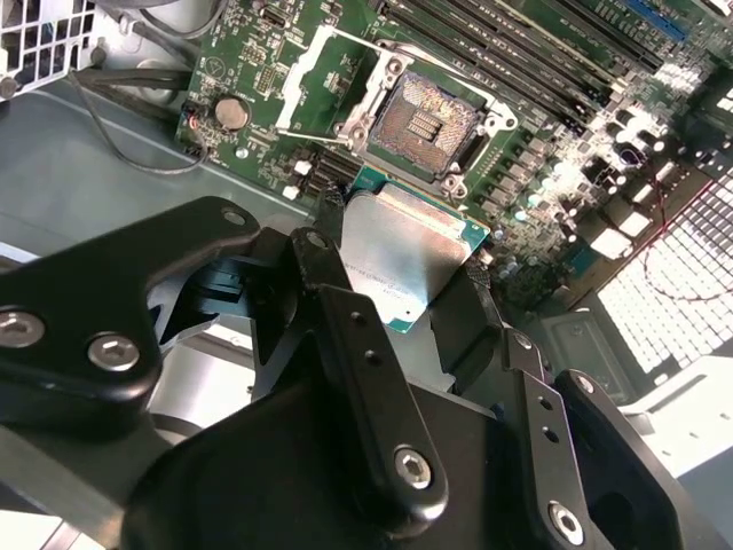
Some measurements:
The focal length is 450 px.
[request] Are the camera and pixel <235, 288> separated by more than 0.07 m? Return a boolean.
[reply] true
